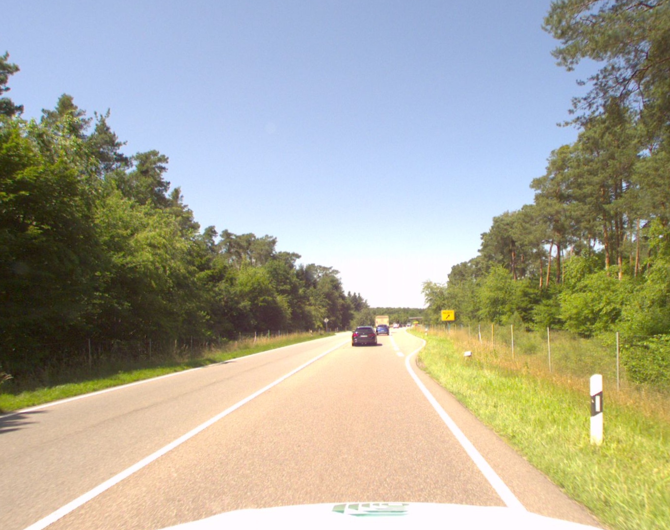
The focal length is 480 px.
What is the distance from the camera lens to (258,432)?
22.2 feet

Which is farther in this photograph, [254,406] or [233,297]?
[233,297]

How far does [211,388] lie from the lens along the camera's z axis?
11.8 metres

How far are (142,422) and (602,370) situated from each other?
1523 centimetres

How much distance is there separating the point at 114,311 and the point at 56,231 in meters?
6.03

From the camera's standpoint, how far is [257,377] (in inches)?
552

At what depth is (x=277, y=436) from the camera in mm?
6519

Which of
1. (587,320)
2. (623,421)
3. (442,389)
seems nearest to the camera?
(623,421)

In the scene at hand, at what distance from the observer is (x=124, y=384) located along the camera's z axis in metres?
13.4

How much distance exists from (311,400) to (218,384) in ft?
12.8

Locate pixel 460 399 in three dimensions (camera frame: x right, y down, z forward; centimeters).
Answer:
(256, 270, 929)

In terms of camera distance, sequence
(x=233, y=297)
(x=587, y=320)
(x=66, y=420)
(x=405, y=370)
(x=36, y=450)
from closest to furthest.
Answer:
(x=36, y=450), (x=66, y=420), (x=405, y=370), (x=587, y=320), (x=233, y=297)

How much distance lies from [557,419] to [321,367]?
11324mm

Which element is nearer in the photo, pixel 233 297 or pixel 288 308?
pixel 233 297

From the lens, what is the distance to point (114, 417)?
27.1 ft

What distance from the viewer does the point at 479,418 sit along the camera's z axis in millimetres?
7334

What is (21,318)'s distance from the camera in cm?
1540

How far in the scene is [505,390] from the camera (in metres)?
9.82

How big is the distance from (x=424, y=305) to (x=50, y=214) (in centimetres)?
5899

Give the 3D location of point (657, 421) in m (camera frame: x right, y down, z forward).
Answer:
(4.62, 2.20, 6.30)

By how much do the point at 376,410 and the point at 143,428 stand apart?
3.83 m

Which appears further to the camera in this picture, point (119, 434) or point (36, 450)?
point (119, 434)

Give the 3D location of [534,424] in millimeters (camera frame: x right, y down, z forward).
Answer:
(2802, 2202, 6281)
